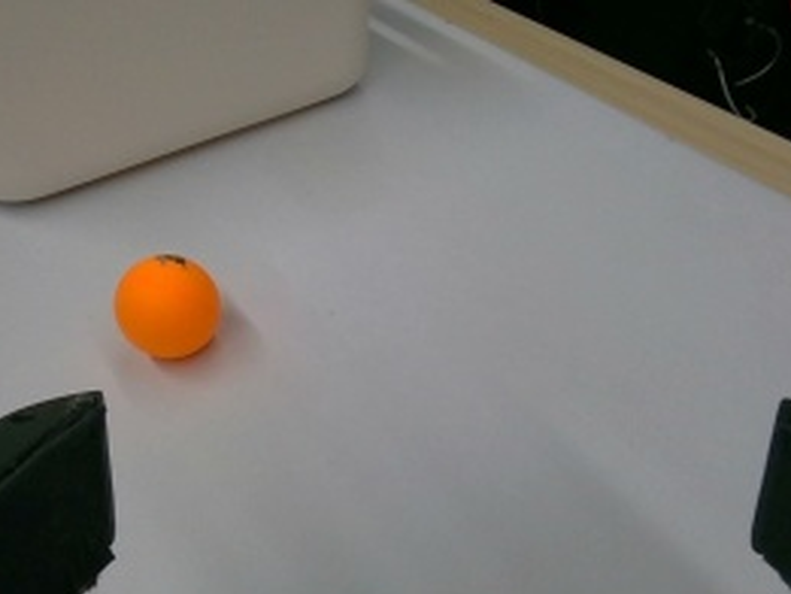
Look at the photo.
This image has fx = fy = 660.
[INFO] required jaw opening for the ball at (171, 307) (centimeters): 3.9
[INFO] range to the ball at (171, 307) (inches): 9.5
